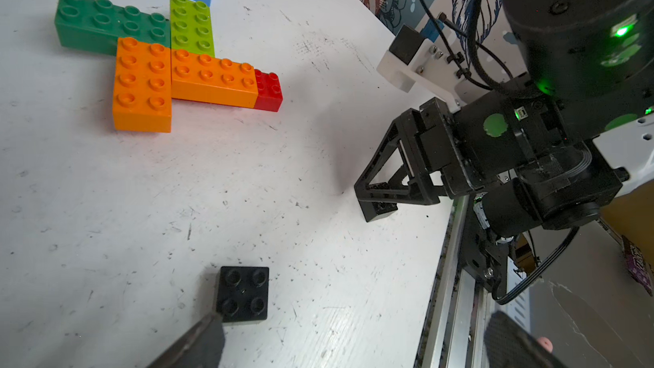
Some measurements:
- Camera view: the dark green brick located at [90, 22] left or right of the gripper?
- left
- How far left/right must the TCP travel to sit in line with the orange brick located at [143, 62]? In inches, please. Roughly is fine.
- left by 6in
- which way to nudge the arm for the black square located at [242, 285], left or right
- left
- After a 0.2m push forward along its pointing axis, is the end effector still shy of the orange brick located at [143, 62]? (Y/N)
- N
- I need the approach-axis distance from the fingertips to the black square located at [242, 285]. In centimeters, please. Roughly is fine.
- 6cm
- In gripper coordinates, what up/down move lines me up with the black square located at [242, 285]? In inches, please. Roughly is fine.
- down by 2in
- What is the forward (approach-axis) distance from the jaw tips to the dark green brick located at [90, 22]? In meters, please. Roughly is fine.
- 0.15m
